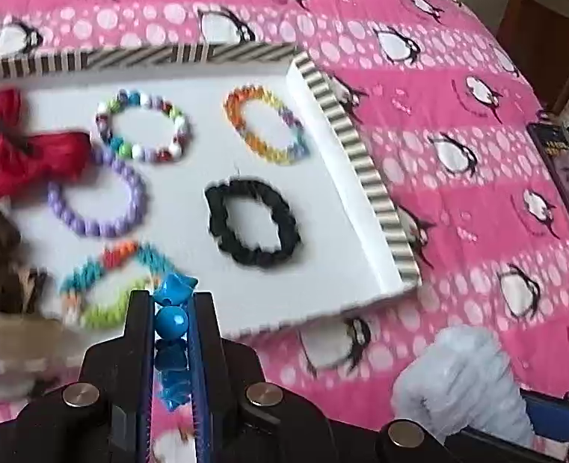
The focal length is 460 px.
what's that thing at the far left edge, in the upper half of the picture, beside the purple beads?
a red bow
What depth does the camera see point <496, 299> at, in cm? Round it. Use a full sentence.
The depth of point <496, 299> is 35 cm.
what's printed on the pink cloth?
it has penguins and pale spots all over it.
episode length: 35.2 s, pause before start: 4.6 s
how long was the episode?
35.2 s
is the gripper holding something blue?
yes, it is
